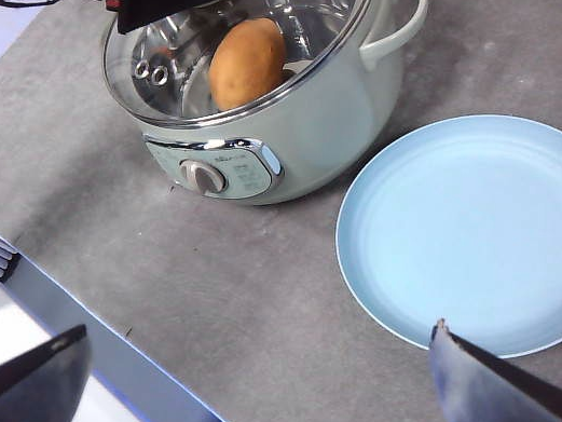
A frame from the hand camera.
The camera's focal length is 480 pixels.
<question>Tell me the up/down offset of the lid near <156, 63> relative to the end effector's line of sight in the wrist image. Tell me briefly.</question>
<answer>It's 2.6in up.</answer>
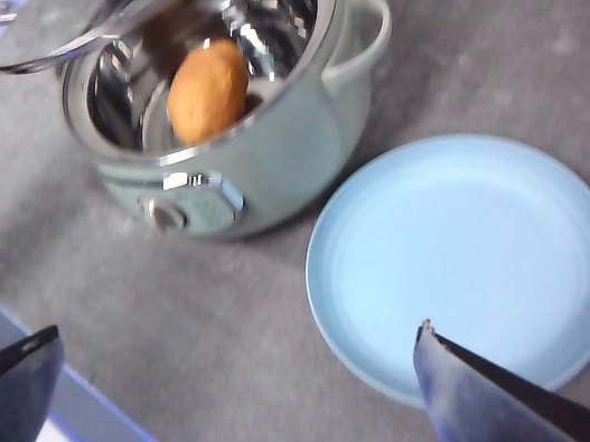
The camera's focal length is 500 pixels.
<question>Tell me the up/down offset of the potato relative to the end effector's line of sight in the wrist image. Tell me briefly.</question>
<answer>It's 1.5in up.</answer>
